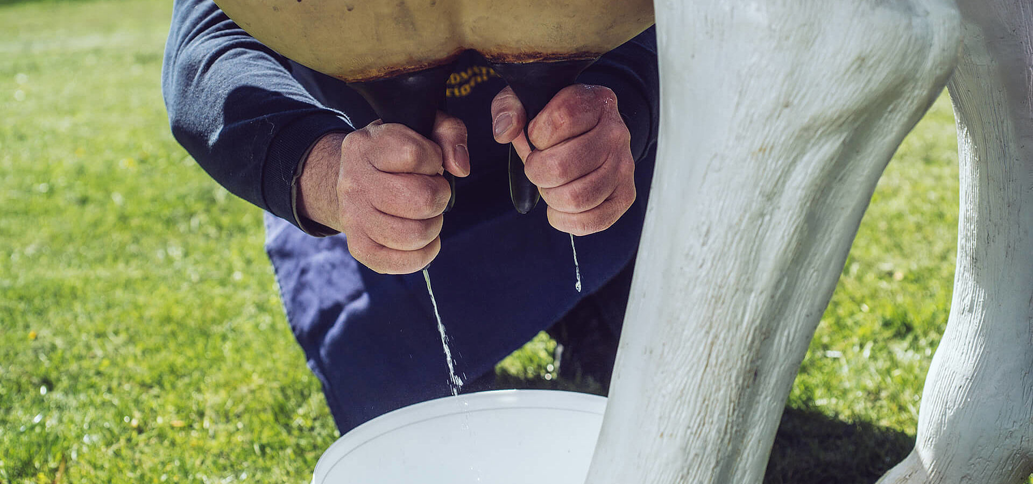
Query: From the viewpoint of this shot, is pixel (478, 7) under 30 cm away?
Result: no
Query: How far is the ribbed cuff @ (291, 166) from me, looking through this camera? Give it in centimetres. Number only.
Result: 72.7
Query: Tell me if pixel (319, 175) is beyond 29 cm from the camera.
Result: yes
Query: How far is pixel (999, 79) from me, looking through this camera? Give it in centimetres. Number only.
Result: 56.3
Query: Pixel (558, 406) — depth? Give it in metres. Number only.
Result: 0.726
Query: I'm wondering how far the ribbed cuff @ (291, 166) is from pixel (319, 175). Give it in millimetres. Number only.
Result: 28
